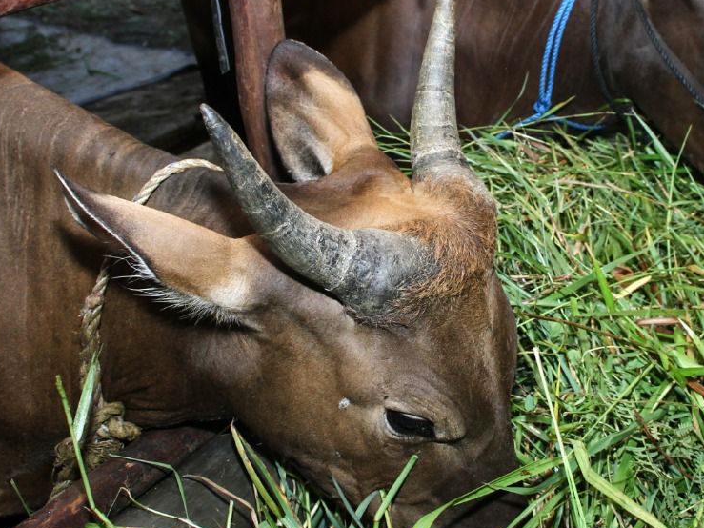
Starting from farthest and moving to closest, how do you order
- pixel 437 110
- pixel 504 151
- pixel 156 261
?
1. pixel 504 151
2. pixel 437 110
3. pixel 156 261

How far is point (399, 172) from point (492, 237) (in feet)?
0.92

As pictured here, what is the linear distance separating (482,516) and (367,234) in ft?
2.33

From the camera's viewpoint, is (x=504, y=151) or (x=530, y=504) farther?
(x=504, y=151)

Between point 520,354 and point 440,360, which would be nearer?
point 440,360

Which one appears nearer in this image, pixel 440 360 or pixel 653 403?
pixel 440 360

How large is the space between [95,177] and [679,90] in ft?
7.12

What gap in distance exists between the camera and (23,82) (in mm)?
2882

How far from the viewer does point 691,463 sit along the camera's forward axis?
2.74 meters

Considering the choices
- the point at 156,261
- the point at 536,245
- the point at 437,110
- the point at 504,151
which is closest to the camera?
the point at 156,261

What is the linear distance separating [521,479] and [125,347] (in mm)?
951

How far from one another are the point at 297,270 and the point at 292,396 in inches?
13.9

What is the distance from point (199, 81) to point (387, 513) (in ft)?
18.3

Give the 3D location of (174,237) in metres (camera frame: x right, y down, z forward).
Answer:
(-0.33, -0.05, 2.13)

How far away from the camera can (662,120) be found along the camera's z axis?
3968 mm

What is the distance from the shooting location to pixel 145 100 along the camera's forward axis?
7.14 metres

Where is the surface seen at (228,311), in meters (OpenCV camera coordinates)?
(-0.24, 0.09, 2.27)

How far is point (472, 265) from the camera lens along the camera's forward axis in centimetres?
226

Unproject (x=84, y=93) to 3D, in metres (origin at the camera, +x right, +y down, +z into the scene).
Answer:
(-1.70, -1.08, 7.18)

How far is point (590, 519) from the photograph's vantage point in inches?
101

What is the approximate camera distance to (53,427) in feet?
9.26

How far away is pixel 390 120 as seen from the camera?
442 cm

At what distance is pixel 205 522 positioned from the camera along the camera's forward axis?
2.56 meters
